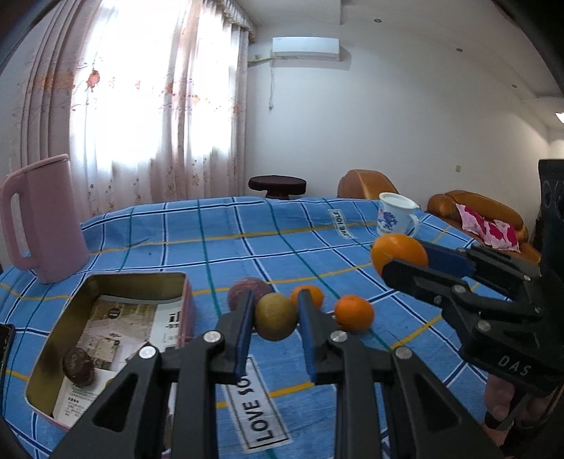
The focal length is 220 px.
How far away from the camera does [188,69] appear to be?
1.112 metres

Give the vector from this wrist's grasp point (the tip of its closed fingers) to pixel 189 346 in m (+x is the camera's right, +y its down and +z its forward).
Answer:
(-0.032, 0.005, -0.061)

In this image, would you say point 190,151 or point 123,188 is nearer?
point 123,188

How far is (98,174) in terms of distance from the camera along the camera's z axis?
75.6 centimetres

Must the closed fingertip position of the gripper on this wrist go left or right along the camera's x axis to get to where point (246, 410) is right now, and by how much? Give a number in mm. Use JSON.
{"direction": "left", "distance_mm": 23}

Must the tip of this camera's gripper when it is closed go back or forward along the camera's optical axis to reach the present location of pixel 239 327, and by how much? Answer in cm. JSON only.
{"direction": "back", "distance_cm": 4.5}

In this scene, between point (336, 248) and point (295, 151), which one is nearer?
point (336, 248)

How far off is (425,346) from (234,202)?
1.429 ft

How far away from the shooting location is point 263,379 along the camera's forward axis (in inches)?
6.42

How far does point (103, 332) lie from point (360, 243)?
1.574 ft

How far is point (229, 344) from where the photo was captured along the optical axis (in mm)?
74

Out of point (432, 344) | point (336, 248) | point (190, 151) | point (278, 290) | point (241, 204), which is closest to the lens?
point (432, 344)

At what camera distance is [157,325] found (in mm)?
206

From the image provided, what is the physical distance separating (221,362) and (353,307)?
17.5cm

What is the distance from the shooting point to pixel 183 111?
1244 millimetres

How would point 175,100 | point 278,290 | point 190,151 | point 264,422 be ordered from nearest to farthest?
1. point 264,422
2. point 278,290
3. point 175,100
4. point 190,151

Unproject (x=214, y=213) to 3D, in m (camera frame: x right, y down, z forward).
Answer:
(-0.129, -0.058, 0.436)

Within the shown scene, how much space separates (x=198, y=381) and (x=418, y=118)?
3.035 meters

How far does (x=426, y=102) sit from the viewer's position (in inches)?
70.61

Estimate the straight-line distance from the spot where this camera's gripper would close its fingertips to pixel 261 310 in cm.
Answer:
2.3

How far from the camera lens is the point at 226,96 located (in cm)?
178.7

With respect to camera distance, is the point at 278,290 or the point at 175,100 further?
the point at 175,100

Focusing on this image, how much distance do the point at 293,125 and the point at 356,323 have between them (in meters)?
2.568

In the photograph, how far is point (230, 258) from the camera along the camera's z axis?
35.7 cm

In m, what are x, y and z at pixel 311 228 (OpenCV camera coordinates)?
(0.079, -0.029, 0.473)

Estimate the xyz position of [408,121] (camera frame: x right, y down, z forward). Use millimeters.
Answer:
(1634, -1466, 1973)

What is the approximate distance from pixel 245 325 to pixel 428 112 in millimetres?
3106
